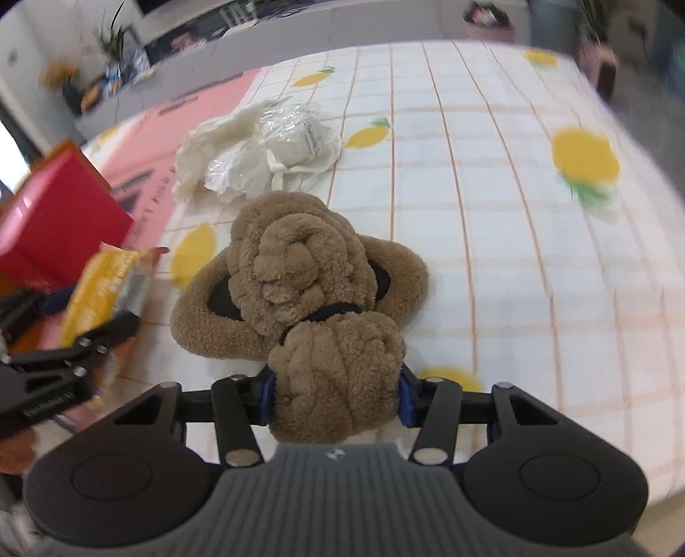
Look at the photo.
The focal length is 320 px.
From the look of it, the brown plush toy @ (299, 274) is 116 millimetres from the camera.
The lemon-print checked cloth @ (492, 214) has a depth from the camera of 198 millimetres.
From the viewpoint of this photo, pixel (564, 67) is 282 millimetres away.
In this image, the depth of pixel (517, 269) is roughly 174 millimetres.
The vector from the lemon-print checked cloth @ (492, 214) to the brown plush toy @ (299, 274) has a length of 152 millimetres.
Of pixel (290, 157) and pixel (203, 52), the one nearer the lens is pixel (290, 157).
The distance separating pixel (564, 67) and pixel (179, 357) is roughly 569 millimetres.
The straight-line distance between pixel (517, 269) and pixel (203, 52) is 1881 millimetres.
